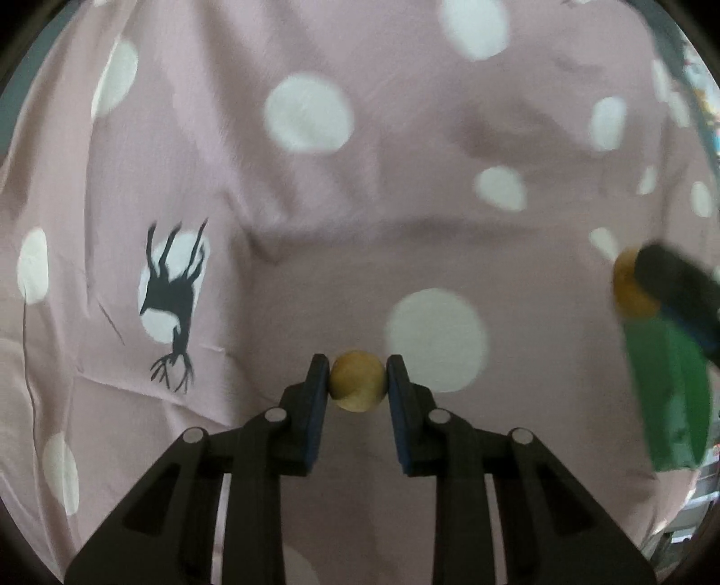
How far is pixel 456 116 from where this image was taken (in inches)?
6.88

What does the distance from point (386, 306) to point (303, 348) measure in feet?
0.180

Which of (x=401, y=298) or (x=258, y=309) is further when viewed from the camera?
(x=401, y=298)

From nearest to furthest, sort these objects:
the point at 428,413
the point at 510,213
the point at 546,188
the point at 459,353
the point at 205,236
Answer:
the point at 428,413 < the point at 205,236 < the point at 459,353 < the point at 510,213 < the point at 546,188

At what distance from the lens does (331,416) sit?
128mm

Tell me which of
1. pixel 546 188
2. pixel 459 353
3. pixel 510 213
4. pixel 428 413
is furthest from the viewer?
pixel 546 188

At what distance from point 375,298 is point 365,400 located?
0.241 ft

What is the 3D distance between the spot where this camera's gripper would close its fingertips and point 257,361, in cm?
5.4

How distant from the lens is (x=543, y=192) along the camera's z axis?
0.225 metres

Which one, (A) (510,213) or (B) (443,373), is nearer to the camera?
(B) (443,373)

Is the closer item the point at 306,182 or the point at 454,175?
the point at 306,182

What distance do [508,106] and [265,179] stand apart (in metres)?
0.194

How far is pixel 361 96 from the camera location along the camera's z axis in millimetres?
163

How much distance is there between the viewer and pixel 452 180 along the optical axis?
7.60 inches

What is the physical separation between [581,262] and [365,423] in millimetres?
208

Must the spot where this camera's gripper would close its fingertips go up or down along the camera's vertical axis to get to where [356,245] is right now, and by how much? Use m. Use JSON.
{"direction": "up", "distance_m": 0.064}

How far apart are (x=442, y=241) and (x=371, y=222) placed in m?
0.051

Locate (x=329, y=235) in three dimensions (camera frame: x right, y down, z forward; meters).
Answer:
(-0.017, -0.033, 0.152)

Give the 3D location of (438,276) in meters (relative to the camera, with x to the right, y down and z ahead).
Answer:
(0.051, -0.012, 0.178)

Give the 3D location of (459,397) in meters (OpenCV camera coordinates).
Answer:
(0.056, 0.058, 0.141)

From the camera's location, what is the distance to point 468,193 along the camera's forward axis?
195 millimetres

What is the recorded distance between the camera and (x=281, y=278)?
0.156 m

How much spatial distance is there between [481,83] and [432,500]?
274 mm

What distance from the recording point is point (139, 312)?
0.123m

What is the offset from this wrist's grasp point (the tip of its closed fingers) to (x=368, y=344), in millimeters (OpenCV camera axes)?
(5, -7, 20)

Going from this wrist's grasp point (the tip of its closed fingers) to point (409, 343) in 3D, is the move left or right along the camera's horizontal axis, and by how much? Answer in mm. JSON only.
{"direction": "right", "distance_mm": 28}

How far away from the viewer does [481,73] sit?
141mm
